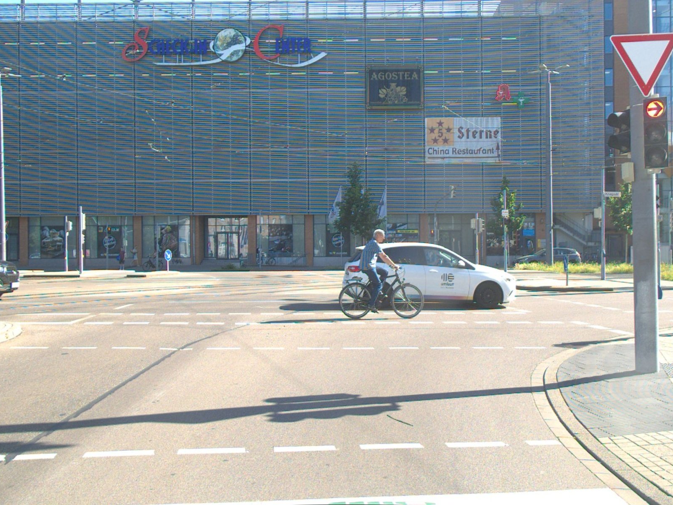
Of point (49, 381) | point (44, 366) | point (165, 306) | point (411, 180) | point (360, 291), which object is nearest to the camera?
point (49, 381)

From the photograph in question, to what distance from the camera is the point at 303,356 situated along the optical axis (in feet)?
31.4

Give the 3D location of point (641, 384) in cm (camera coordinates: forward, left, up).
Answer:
(752, -339, -140)

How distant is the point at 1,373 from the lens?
798 centimetres

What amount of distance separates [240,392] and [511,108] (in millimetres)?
59225

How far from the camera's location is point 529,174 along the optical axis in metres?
62.2

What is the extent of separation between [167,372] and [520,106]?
58.8 meters

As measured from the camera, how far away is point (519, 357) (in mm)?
9645

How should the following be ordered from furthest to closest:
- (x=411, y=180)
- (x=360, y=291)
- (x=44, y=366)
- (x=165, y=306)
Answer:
(x=411, y=180) > (x=165, y=306) > (x=360, y=291) > (x=44, y=366)

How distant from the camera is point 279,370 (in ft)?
27.9

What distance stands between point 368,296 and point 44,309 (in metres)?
7.45

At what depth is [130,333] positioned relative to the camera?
11.6m

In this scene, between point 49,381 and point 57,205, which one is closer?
point 49,381

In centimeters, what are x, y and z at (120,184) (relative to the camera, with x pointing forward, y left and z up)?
(6348, 2015, 599)

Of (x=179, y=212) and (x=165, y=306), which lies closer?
(x=165, y=306)

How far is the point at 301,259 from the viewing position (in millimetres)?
63530

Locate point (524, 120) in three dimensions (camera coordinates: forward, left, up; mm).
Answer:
(62327, -17373, 11642)

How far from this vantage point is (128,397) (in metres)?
6.93

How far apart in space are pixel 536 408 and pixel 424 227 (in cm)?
5699

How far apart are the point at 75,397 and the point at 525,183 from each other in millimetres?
59482

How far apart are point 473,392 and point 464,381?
0.52 m

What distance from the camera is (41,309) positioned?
16128 mm

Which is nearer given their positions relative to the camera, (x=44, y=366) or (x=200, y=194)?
(x=44, y=366)
